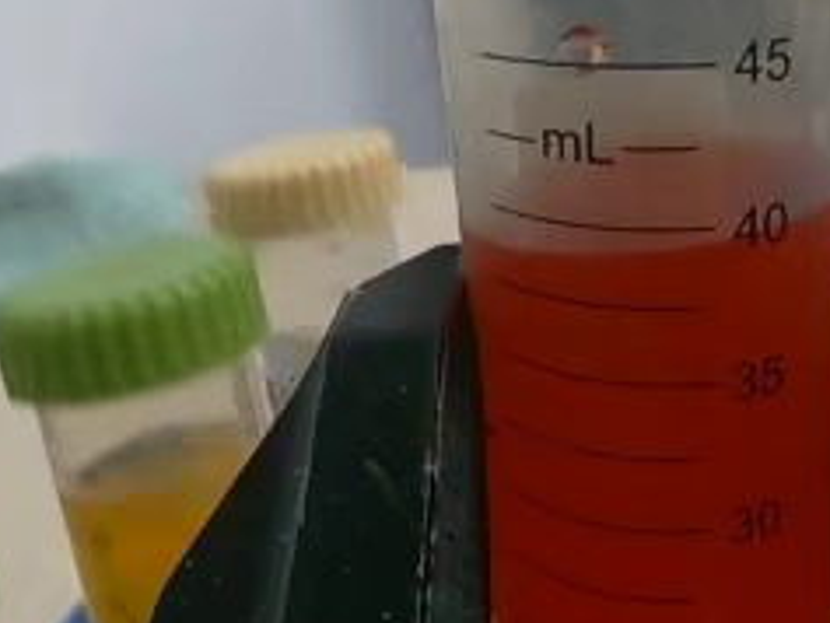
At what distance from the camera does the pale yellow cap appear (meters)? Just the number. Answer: 0.232
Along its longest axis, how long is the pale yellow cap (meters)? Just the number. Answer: 0.033
